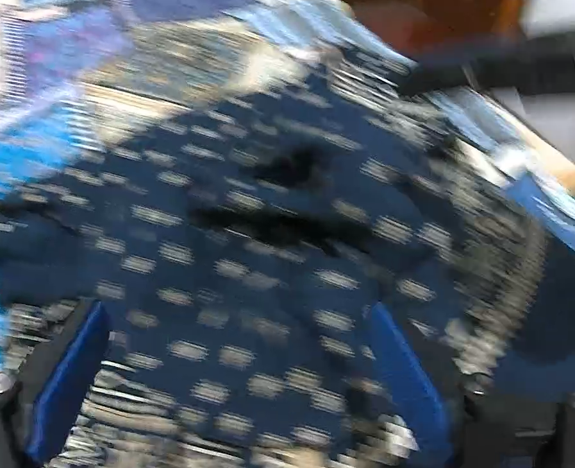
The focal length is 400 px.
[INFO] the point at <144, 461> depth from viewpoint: 8 in.
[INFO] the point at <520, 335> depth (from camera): 7 in.
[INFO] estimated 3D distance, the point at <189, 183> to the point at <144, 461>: 8 in.
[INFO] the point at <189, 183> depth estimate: 12 in.
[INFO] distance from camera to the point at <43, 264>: 11 in.
